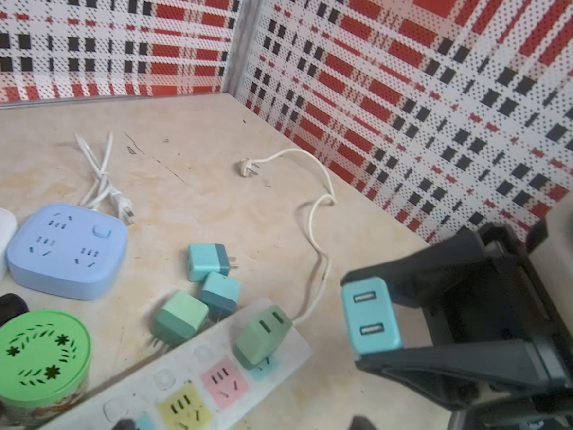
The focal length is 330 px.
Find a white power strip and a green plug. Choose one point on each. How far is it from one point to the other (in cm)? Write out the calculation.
White power strip: pixel (185, 398), depth ≈ 26.7 cm
Green plug: pixel (182, 315), depth ≈ 32.3 cm
Gap in the image plane ≈ 5.4 cm
Depth gap = 32.3 - 26.7 = 5.6 cm
Total distance = √(gap in the image plane² + depth gap²) = √(5.4² + 5.6²) = 7.8 cm
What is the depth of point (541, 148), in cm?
53.9
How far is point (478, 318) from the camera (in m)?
0.199
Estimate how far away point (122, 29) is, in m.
0.623
